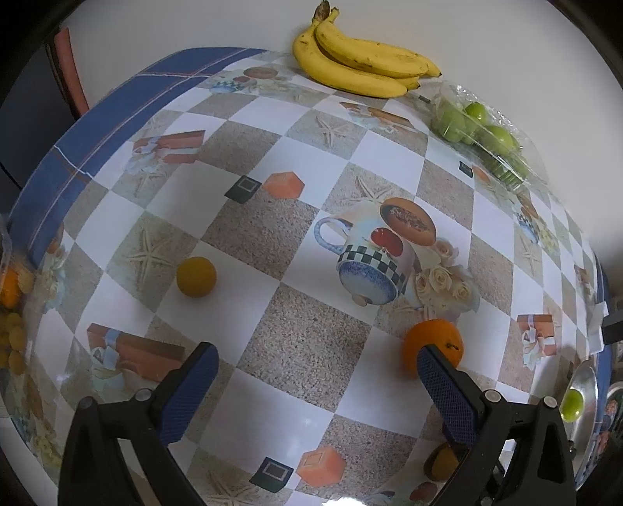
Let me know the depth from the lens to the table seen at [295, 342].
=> 141 millimeters
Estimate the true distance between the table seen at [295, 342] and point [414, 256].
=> 107 millimeters
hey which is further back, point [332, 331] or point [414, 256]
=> Point [414, 256]
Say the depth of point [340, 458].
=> 118 millimeters
